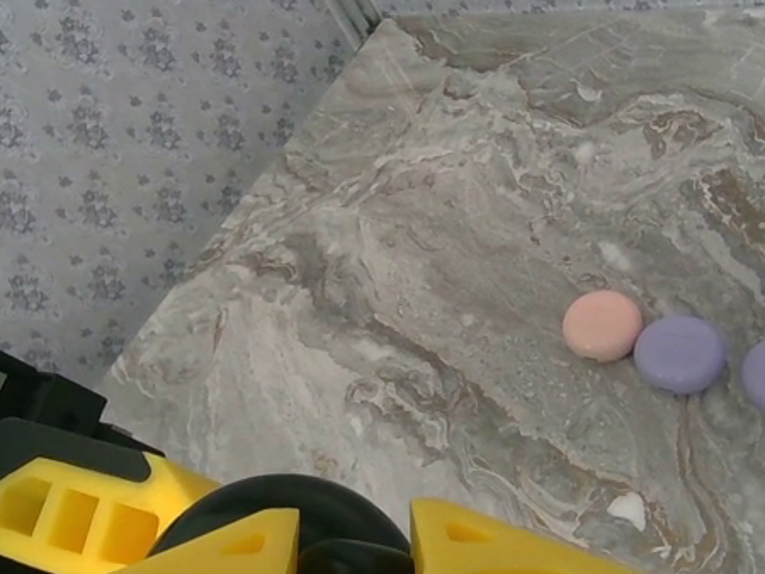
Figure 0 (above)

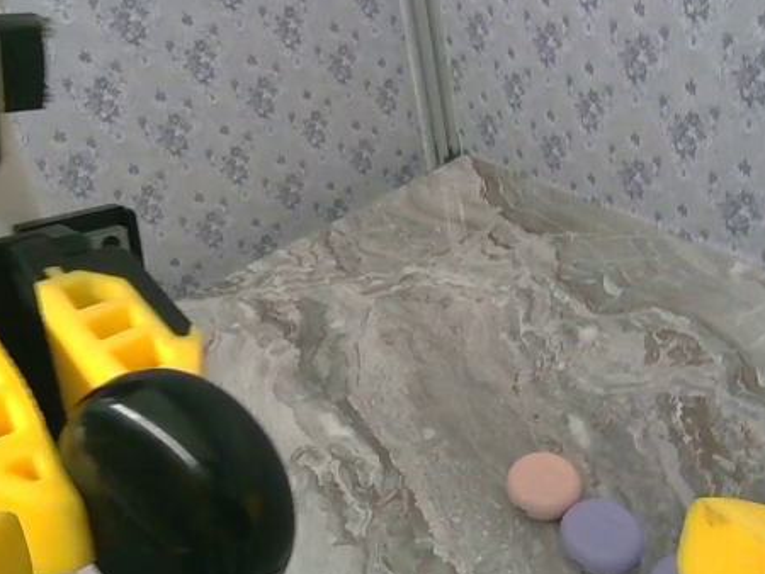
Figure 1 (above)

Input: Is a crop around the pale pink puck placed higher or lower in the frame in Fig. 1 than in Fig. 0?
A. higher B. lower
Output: B. lower
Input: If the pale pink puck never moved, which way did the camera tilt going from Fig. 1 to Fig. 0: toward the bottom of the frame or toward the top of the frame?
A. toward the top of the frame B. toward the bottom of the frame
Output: B. toward the bottom of the frame
